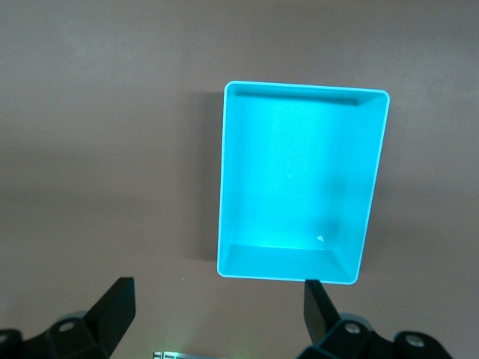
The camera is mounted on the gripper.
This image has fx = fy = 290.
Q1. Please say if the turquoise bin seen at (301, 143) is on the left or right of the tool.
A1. right

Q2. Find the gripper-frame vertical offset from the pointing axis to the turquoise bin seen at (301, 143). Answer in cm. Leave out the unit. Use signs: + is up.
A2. 8.4

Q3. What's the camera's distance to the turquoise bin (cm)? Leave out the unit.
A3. 53.7

